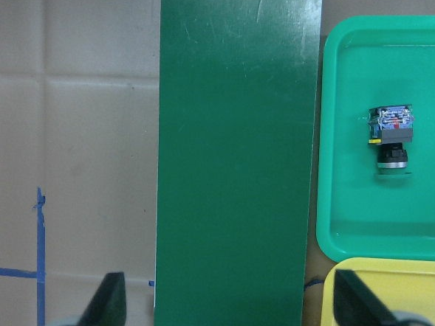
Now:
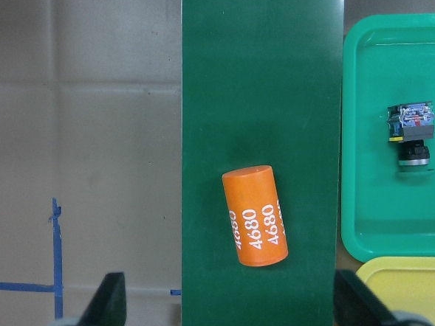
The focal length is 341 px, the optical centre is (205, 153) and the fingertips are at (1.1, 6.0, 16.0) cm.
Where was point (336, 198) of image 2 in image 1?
[307, 199]
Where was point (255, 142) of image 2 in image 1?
[230, 142]
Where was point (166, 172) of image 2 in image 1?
[148, 167]
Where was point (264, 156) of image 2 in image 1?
[238, 156]
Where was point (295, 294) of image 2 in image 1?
[266, 291]
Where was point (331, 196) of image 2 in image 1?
[303, 196]
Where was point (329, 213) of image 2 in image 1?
[300, 213]
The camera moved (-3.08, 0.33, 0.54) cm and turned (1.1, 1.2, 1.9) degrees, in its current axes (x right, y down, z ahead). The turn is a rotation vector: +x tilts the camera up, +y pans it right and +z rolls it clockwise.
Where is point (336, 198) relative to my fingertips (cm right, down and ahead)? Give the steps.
In image 1: (307, 199)
Lens distortion: small
Without the rotation = (307, 199) rotated by (-1.1, -1.2, -1.9) degrees = (301, 202)
Shift in x = 301 - 336 = -35 px
Pixels from centre = 301 - 205 = 96 px
Depth = (focal length · move right - pixels from centre · move ahead) / shift = (341 · (-3.08) - 96 · 0.54) / (-35) = (-1050.28 - 51.84) / (-35) = -1102.12 / (-35) = 31.5 cm
Right of the camera = (x - centre x) · depth / focal length = (336 - 205) · 31.5 / 341 = 12.1 cm
Down from the camera = (y - centre y) · depth / focal length = (198 - 153) · 31.5 / 341 = 4.2 cm
From the fingertips = (right, down, depth) - fingertips = (12.1, 4.2, 31.5) - (1.1, 6.0, 16.0) = (11.0, -1.8, 15.5) cm
Would the fingertips close on that exact spot? no
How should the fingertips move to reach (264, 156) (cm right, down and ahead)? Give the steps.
In image 1: (238, 156)
Lens distortion: small
Without the rotation = (238, 156) rotated by (-1.1, -1.2, -1.9) degrees = (231, 162)
Shift in x = 231 - 264 = -33 px
Pixels from centre = 231 - 205 = 26 px
Depth = (focal length · move right - pixels from centre · move ahead) / shift = (341 · (-3.08) - 26 · 0.54) / (-33) = (-1050.28 - 14.04) / (-33) = -1064.32 / (-33) = 32.3 cm
Right of the camera = (x - centre x) · depth / focal length = (264 - 205) · 32.3 / 341 = 5.6 cm
Down from the camera = (y - centre y) · depth / focal length = (156 - 153) · 32.3 / 341 = 0.3 cm
From the fingertips = (right, down, depth) - fingertips = (5.6, 0.3, 32.3) - (1.1, 6.0, 16.0) = (4.5, -5.7, 16.3) cm
Would the fingertips close on that exact spot? no
